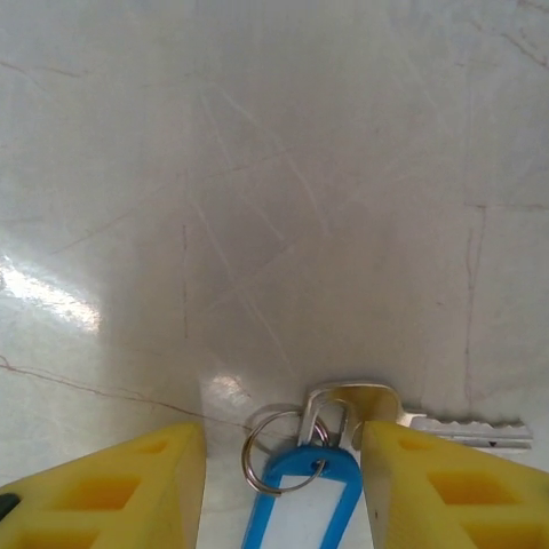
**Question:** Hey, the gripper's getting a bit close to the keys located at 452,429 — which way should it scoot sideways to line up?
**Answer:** Right.

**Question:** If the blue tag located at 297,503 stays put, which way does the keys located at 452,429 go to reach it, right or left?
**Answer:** Left.

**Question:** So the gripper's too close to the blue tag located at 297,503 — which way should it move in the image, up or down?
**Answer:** Up.

